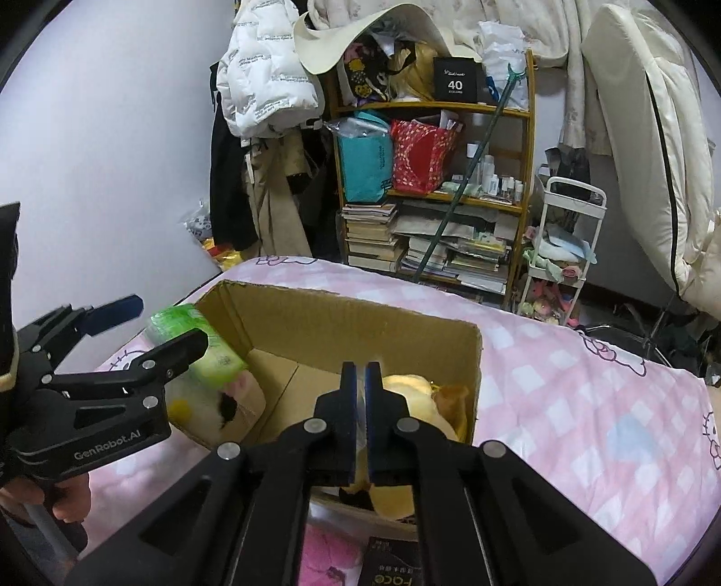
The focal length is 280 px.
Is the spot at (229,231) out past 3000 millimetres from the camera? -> no
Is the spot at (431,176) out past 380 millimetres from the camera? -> yes
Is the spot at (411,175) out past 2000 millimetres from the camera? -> no
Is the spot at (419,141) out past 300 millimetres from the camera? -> yes
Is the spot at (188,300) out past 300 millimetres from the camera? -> yes
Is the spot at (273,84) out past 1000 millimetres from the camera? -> no
